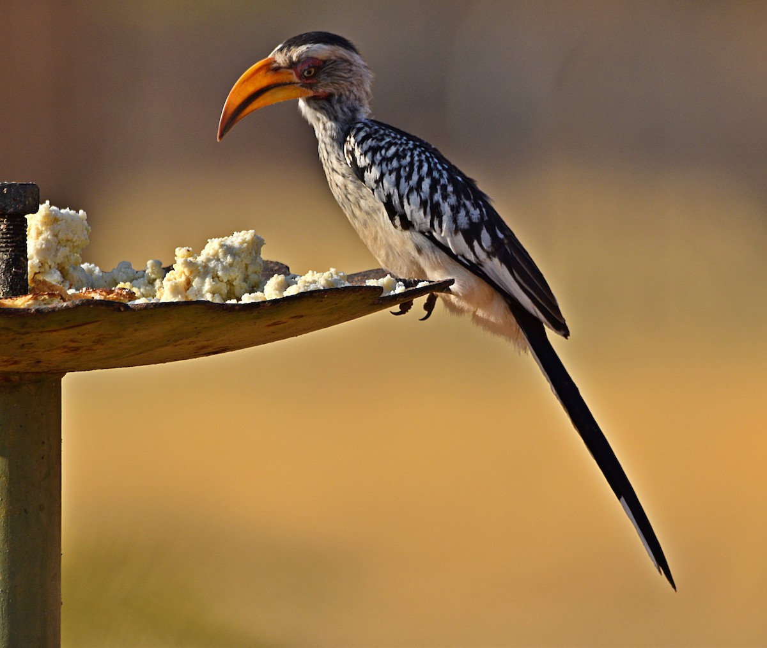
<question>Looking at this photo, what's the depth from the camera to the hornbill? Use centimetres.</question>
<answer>77.8</answer>
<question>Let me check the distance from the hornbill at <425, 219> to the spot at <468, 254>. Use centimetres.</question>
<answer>3.4</answer>
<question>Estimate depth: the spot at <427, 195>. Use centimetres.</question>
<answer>78.2</answer>
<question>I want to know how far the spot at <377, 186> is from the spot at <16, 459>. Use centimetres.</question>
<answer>31.8</answer>
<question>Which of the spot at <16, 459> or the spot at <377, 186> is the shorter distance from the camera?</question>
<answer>spot at <16, 459></answer>
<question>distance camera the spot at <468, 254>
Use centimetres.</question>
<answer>77.3</answer>
